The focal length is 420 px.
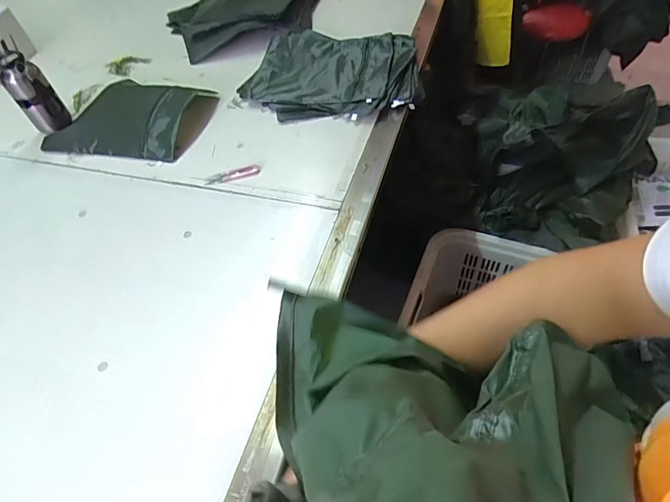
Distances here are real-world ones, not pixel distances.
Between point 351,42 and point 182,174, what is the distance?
53.0cm

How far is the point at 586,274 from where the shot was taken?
32.4 centimetres

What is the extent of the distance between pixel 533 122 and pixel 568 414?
4.161ft

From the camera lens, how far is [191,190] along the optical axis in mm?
786

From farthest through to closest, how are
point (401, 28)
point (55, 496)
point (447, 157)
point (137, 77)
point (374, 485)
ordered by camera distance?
point (401, 28)
point (447, 157)
point (137, 77)
point (55, 496)
point (374, 485)

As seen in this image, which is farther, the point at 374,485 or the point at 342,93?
the point at 342,93

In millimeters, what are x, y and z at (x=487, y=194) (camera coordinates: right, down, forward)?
(442, -163, 1217)

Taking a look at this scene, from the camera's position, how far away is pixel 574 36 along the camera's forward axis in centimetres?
215.0

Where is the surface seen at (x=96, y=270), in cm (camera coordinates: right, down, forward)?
(-38.9, 3.1, 68.8)

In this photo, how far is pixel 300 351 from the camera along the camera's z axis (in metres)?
0.294

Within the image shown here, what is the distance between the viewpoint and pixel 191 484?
58.7cm

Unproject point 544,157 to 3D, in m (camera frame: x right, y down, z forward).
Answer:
(0.572, -0.257, 1.152)

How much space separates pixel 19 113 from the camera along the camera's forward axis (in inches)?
34.90

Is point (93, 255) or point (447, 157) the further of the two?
point (447, 157)

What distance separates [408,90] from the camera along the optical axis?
2.906 feet

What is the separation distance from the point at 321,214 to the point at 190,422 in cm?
37.9

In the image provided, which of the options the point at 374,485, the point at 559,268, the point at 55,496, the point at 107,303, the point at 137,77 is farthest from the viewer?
the point at 137,77

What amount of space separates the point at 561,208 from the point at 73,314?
118.6cm

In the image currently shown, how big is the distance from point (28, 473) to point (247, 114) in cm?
72.4

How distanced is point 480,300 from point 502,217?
89.2 cm

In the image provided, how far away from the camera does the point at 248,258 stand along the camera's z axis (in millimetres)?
672

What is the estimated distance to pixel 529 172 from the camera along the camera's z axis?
3.922 feet
